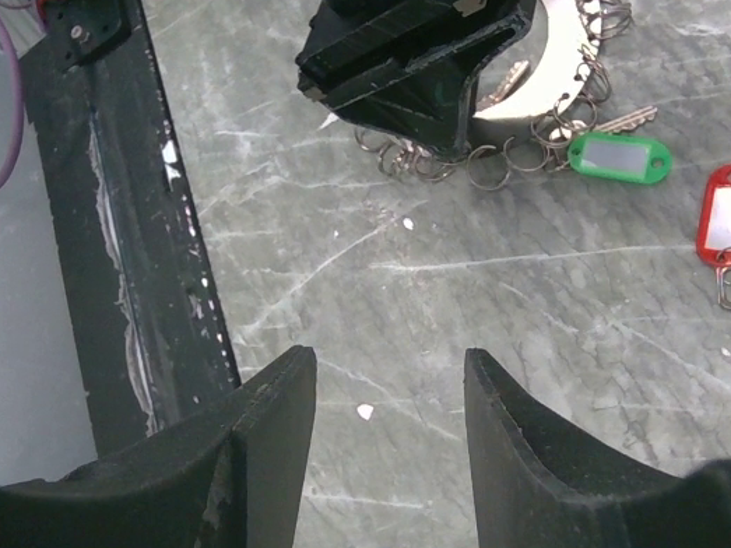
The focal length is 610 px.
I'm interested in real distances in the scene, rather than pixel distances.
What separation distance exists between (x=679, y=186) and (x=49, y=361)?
0.422 m

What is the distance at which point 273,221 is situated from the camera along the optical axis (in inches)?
15.12

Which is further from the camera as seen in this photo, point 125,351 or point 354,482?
point 125,351

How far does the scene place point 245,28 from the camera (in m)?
0.424

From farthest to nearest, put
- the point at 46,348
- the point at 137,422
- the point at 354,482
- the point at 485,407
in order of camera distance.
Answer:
the point at 46,348, the point at 137,422, the point at 354,482, the point at 485,407

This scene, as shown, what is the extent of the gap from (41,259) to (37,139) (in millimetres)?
100

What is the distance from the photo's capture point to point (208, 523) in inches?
2.90

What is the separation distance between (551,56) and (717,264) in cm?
13.8

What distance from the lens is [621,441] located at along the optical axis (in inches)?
10.73

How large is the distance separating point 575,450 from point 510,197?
0.250 m

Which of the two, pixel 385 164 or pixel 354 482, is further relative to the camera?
pixel 385 164

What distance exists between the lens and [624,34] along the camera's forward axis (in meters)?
0.306

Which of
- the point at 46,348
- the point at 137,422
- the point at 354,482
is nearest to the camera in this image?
the point at 354,482

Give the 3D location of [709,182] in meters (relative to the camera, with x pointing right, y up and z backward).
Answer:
(0.162, 0.043, -0.274)

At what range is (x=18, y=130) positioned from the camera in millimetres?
506

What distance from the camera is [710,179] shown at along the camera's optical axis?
0.274 metres

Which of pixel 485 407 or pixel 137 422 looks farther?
pixel 137 422

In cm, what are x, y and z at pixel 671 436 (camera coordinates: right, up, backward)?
(13.9, -7.4, -26.3)

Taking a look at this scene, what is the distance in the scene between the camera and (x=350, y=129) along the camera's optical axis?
0.371m

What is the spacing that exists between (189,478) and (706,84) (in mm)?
305

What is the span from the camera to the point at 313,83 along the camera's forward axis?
0.811 ft

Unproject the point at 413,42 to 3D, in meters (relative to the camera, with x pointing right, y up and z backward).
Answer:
(0.018, 0.086, -0.226)

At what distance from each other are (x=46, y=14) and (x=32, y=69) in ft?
0.148
